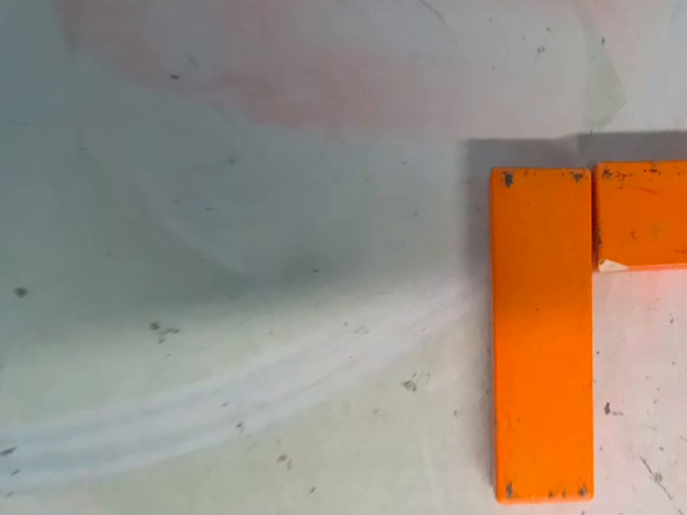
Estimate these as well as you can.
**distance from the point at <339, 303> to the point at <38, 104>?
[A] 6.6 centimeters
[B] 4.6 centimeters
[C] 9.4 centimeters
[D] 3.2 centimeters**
[C] 9.4 centimeters

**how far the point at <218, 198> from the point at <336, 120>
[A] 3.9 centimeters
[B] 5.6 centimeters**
[A] 3.9 centimeters

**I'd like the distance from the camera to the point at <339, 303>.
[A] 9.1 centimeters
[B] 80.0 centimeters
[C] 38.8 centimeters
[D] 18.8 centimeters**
[D] 18.8 centimeters

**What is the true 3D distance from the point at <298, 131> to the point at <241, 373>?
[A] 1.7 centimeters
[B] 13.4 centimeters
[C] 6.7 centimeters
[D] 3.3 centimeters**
[C] 6.7 centimeters

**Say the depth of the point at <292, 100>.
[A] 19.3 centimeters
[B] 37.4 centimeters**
[A] 19.3 centimeters

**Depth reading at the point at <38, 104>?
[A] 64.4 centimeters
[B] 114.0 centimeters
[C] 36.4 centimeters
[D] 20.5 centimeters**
[D] 20.5 centimeters

